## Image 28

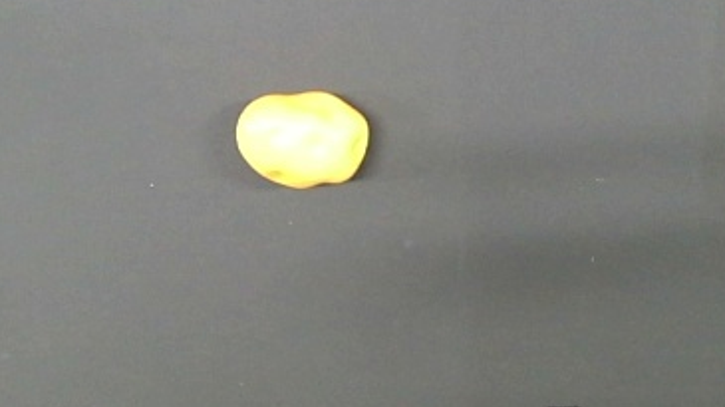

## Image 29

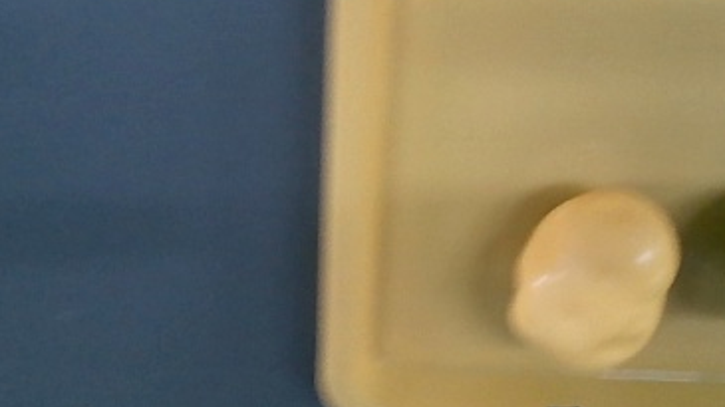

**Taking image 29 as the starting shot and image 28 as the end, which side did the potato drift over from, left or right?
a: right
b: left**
a: right

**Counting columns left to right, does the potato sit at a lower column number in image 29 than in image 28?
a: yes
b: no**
b: no

